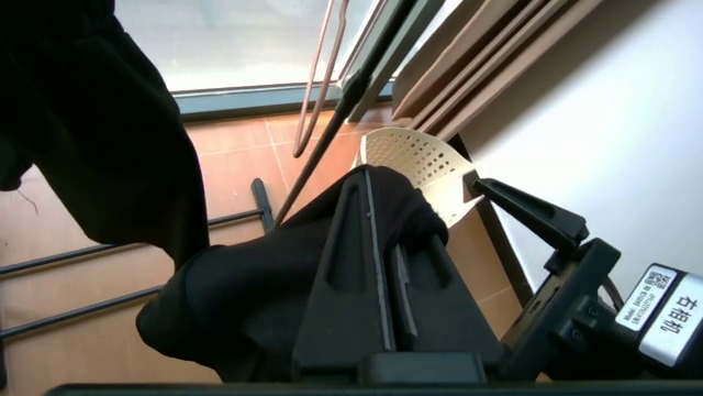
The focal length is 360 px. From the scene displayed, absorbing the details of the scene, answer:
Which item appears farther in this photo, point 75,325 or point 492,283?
point 492,283

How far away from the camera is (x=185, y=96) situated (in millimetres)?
1308

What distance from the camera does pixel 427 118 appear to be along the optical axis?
1.517 m

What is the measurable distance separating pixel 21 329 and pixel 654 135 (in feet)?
5.954

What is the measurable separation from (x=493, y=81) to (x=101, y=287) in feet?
4.601

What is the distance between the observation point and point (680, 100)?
0.976m

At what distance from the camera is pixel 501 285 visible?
149.2cm

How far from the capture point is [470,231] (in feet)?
5.147

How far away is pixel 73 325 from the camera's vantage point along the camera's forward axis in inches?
37.50

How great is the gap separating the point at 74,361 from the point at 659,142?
5.661ft

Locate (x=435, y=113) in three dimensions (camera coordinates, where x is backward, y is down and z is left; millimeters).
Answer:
(-1452, -346, -358)

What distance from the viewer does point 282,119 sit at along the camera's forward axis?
1.476 metres

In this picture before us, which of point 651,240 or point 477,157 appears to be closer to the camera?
point 651,240

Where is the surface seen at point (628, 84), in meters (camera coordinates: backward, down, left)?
(-1.062, -0.346, -0.850)

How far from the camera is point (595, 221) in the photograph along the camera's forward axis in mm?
1206

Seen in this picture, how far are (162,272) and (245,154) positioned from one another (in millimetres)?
495

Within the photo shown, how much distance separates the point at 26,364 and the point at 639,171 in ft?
5.826

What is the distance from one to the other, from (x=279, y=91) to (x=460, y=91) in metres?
0.719

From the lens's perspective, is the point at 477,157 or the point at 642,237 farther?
the point at 477,157

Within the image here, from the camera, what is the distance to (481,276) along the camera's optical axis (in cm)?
147.4

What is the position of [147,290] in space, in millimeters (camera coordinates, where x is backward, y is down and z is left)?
(-1039, 270, 585)
